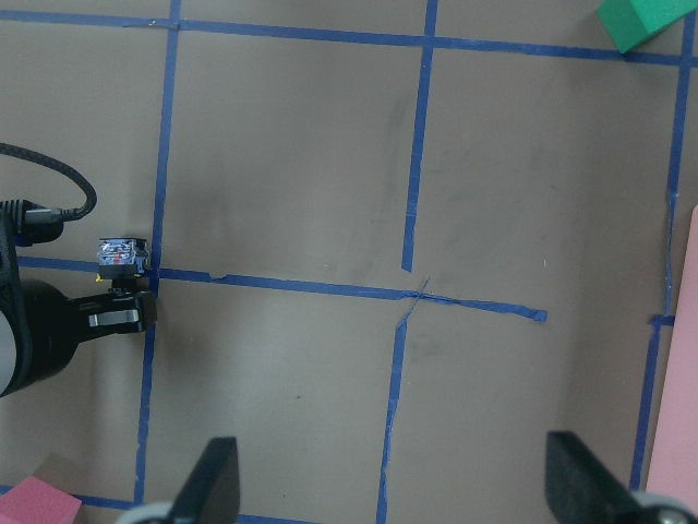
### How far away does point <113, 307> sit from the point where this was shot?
approx. 0.412 meters

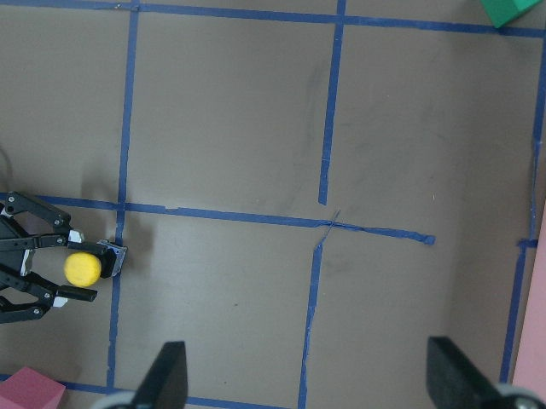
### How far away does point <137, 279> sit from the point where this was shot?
approx. 0.489 meters

